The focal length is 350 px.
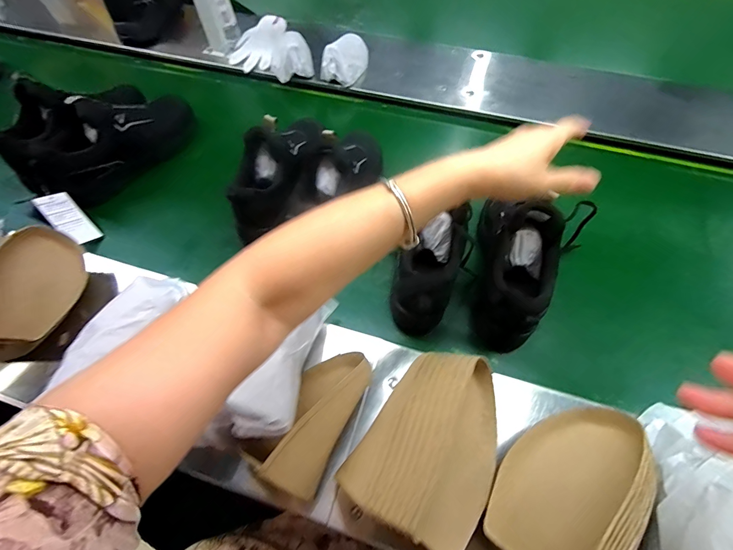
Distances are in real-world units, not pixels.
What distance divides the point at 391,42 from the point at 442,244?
68.7 cm

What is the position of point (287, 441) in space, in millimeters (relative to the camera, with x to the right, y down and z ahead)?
(-84, 177, 368)

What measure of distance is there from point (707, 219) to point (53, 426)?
0.940 metres

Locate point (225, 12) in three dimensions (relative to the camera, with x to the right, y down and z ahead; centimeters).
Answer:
(-33.2, -61.8, 81.5)

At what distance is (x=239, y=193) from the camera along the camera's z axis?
518 millimetres

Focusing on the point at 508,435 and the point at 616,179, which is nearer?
the point at 508,435

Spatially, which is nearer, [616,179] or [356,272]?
[356,272]

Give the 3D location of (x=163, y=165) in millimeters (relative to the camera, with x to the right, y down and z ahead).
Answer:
(-427, -231, 730)

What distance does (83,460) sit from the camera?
0.164m

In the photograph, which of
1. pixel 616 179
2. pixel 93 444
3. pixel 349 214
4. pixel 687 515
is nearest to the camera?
pixel 93 444

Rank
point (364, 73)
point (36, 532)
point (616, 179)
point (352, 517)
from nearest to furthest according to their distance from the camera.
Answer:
point (36, 532) → point (352, 517) → point (616, 179) → point (364, 73)

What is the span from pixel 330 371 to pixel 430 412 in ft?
0.514

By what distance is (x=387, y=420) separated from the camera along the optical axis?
384 mm

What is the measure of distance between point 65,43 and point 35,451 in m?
1.361

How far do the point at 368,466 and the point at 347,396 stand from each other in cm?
7.7

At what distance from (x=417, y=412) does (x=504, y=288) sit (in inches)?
8.18

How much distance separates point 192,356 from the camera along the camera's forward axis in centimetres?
20.9

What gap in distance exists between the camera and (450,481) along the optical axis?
0.392 m

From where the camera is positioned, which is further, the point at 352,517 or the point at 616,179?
the point at 616,179

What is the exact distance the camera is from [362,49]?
2.765 ft

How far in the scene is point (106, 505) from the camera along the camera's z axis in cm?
16.8

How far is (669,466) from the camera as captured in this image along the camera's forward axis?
14.38 inches

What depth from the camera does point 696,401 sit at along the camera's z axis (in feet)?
0.571
